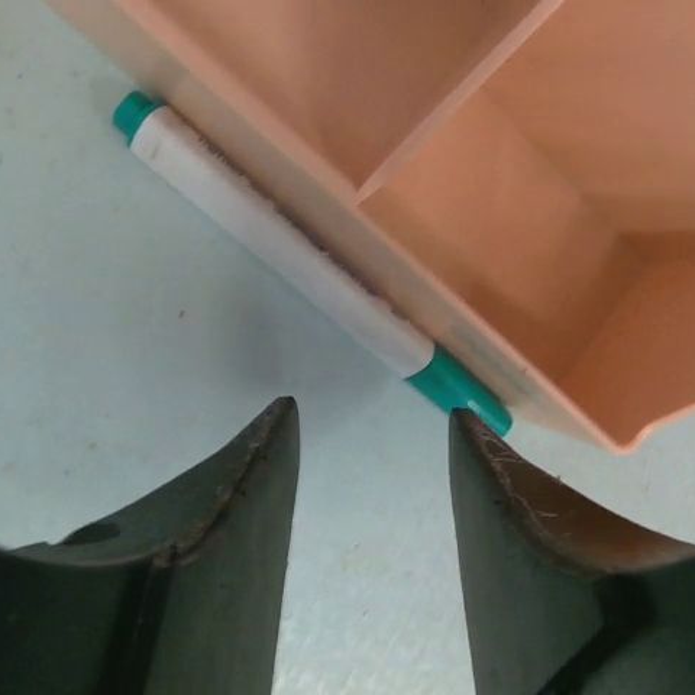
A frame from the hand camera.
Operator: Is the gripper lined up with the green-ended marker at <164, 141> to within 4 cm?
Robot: nope
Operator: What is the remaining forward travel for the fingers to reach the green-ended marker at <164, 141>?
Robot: The forward distance from the fingertips along the gripper's axis to the green-ended marker at <164, 141> is 42 mm.
